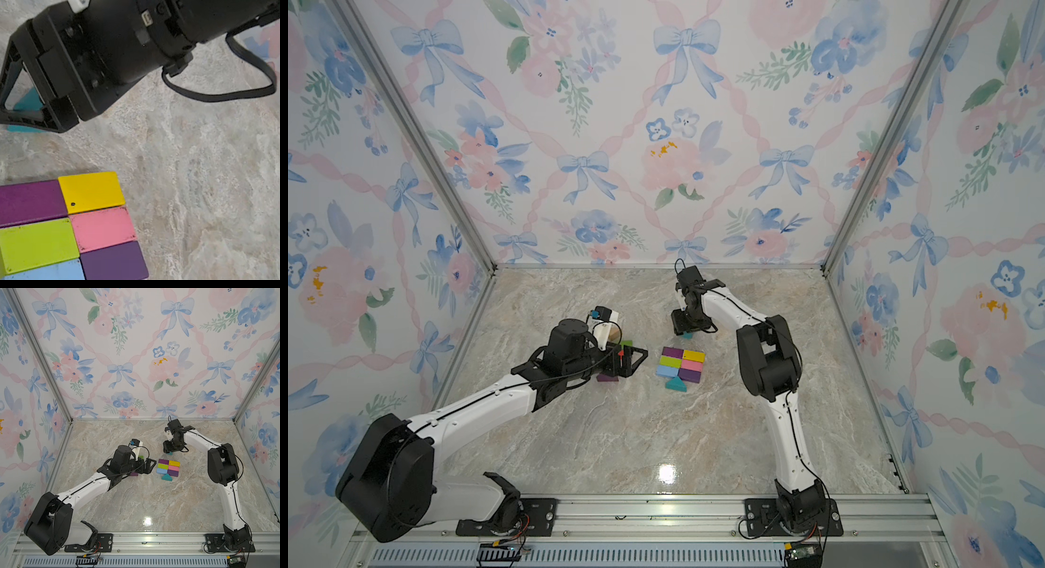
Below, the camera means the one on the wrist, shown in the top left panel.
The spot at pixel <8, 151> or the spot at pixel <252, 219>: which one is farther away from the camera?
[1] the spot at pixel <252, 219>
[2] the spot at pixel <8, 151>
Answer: 1
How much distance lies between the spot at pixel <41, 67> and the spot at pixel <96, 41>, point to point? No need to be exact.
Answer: 4 centimeters
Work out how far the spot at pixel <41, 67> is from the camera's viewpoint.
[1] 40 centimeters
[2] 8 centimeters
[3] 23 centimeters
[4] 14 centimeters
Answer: 3
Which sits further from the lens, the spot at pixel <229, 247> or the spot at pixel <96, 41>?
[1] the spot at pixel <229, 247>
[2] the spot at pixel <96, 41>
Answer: 1
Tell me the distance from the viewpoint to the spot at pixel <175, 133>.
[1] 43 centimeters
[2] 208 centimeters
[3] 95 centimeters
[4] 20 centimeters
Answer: 1
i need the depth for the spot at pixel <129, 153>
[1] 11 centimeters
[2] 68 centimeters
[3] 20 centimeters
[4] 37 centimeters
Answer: 4
